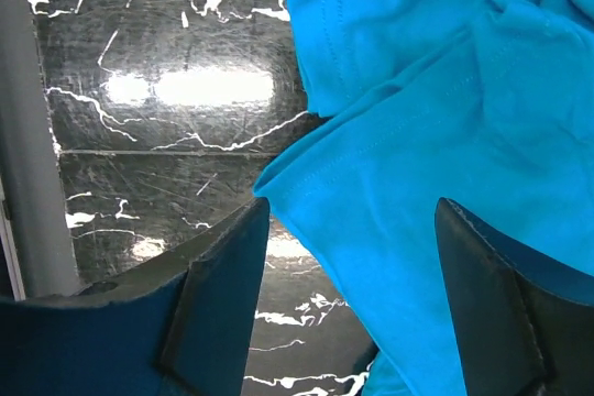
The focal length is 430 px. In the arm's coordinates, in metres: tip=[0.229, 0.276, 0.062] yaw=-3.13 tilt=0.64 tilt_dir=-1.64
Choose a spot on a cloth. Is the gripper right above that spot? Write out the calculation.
Cloth: at (498, 36)
Where the gripper would land: (345, 171)
Offset right in the image ~ 0.054 m
Offset up in the image ~ 0.057 m
Image right, in the arm's axes = (cos(yaw), sin(yaw)) = (cos(-3.13), sin(-3.13)) = (-1.000, -0.012)
Image up, in the arm's axes = (-sin(yaw), cos(yaw)) = (0.012, -1.000)
Move = offset right * image right + offset up * image up = 0.054 * (-1.000, -0.012) + 0.057 * (0.012, -1.000) = (-0.053, -0.058) m
New position = tip + move = (0.229, 0.276) + (-0.053, -0.058) = (0.176, 0.218) m
Length of the move = sqrt((-0.053)**2 + (-0.058)**2) = 0.079 m
Lined up (within 0.02 m)? 0.079 >= 0.02, so no
